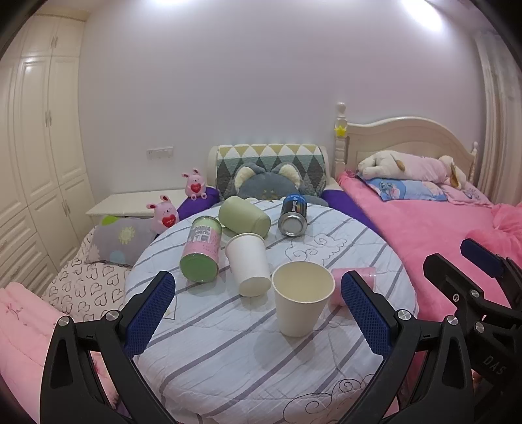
How far should the jaws open to grab the pink-and-green can at (201,249)?
(1) 9 cm
(2) 15 cm
(3) 4 cm
(4) 6 cm

4

Which sits further from the lens, the round striped table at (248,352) or the dark blue can at (293,215)?
(1) the dark blue can
(2) the round striped table

1

Which is farther out, the green cup or the pink-and-green can at (201,249)?
(1) the pink-and-green can
(2) the green cup

2

